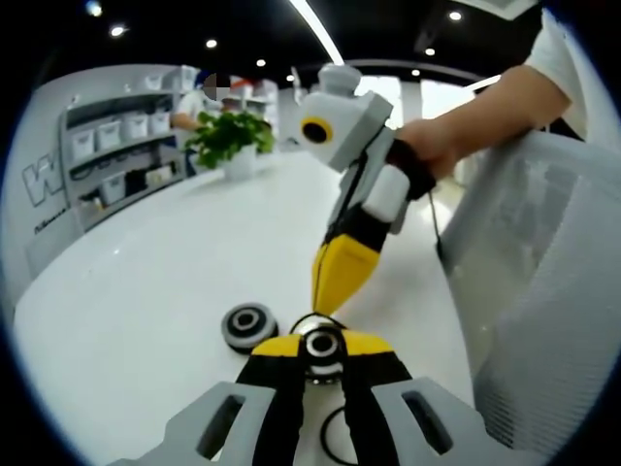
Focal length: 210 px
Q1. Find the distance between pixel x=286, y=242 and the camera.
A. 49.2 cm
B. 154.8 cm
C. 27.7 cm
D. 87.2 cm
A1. C

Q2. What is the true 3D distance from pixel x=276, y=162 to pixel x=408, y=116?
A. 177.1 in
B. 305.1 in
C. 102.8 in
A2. A

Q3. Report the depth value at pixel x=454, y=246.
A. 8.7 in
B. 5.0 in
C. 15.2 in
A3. A

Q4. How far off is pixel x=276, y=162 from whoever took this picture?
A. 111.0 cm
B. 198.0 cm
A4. A

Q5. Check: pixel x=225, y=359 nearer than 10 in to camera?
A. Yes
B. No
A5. A

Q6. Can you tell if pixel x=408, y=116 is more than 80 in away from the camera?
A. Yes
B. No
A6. A

